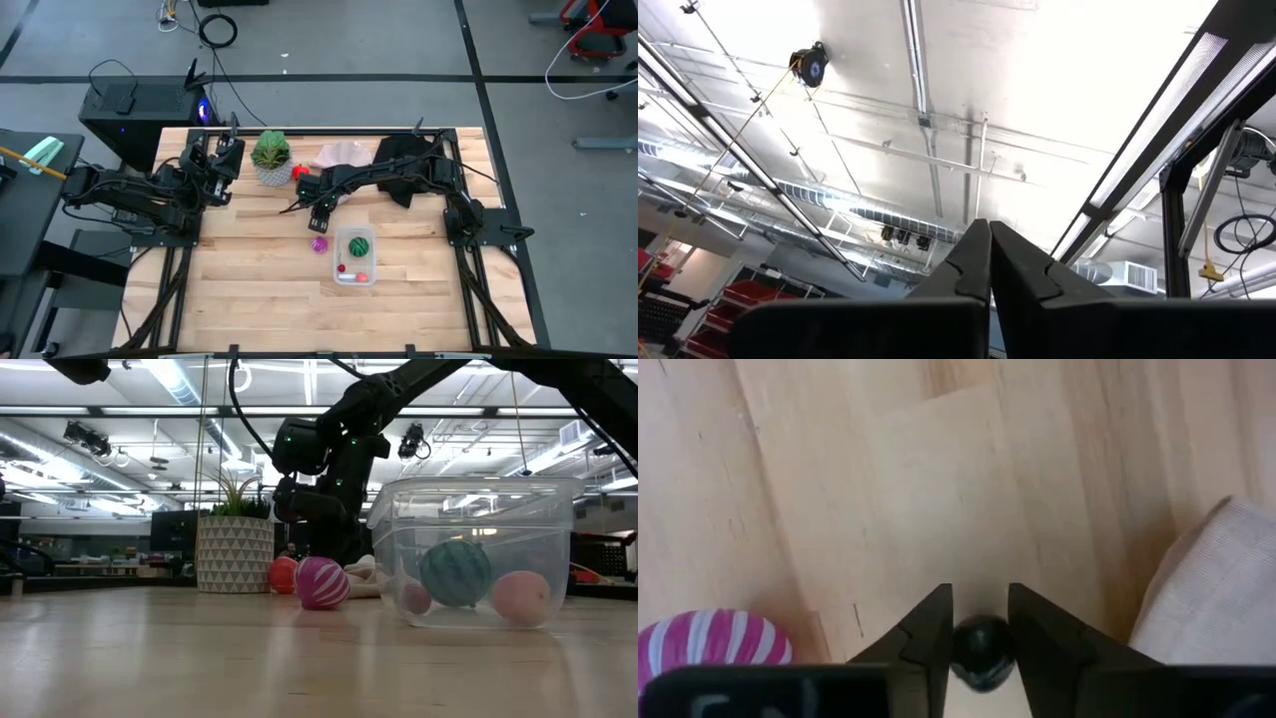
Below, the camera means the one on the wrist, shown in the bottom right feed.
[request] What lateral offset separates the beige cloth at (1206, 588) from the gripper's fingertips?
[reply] right by 0.060 m
